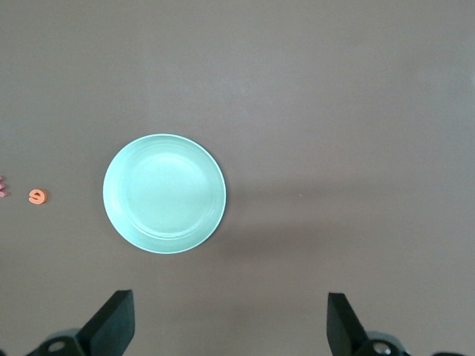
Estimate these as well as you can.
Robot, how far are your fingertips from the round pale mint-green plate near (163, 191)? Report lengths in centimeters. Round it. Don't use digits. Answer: forty-two centimetres
